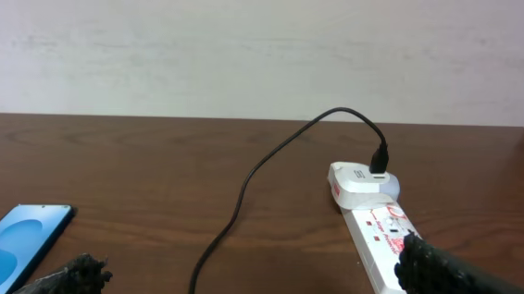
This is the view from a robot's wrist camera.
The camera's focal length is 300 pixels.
Compared with the fingertips, the black plug sits off to the side by 15.8 centimetres to the right.
The approach-axis offset between the TCP and the black plug is 23.8 centimetres.
